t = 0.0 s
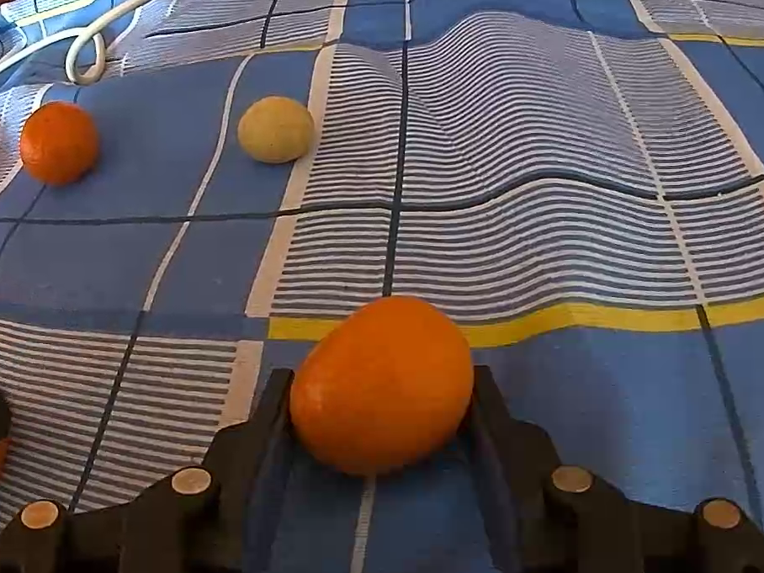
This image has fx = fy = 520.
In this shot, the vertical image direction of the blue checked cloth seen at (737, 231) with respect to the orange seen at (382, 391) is up.
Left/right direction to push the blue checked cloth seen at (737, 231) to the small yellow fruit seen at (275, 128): left.
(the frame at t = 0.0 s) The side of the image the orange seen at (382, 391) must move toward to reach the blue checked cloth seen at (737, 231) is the right.
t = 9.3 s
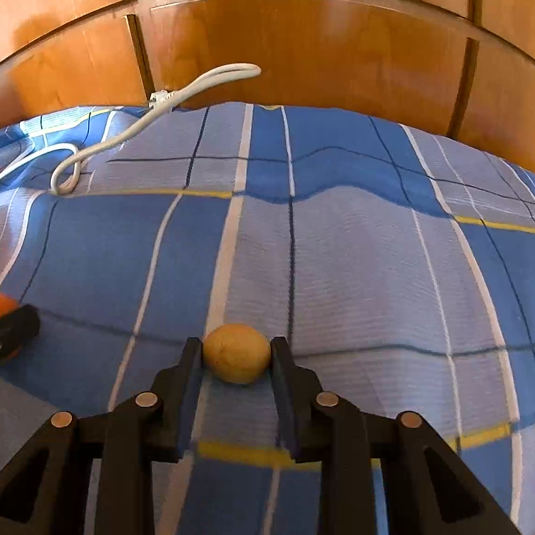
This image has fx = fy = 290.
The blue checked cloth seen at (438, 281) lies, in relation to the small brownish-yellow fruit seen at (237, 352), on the right side of it in the image.
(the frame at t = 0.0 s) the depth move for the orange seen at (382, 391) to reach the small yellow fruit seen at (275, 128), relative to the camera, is farther
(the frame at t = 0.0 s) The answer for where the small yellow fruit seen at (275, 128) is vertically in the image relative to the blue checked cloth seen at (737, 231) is up.
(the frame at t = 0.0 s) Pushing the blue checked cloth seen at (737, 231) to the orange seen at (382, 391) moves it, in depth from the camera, closer
